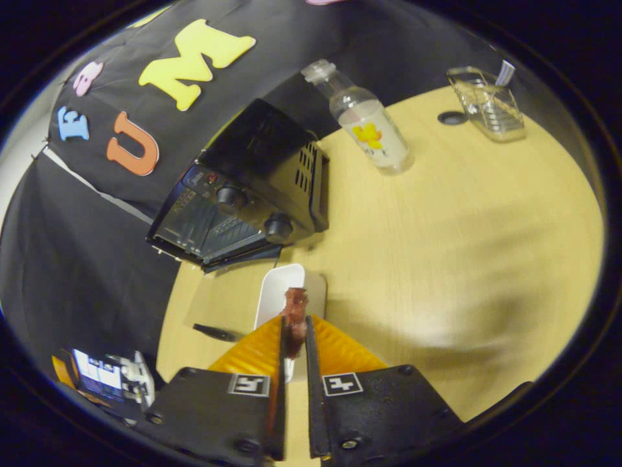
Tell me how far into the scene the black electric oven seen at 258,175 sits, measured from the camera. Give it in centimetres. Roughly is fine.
21

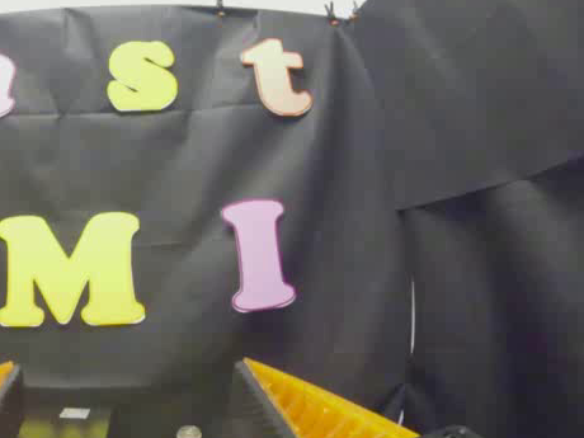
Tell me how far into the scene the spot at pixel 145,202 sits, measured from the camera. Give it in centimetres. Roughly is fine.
95

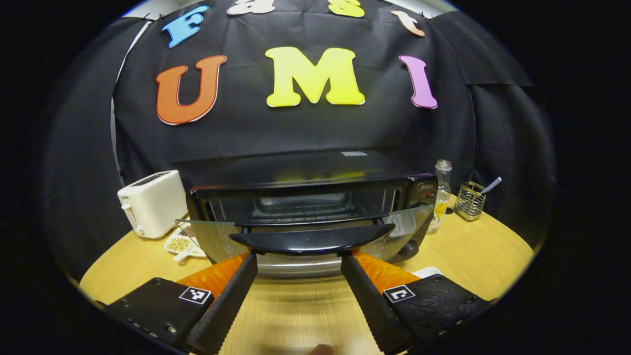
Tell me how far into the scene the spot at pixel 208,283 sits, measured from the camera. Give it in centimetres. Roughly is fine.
7

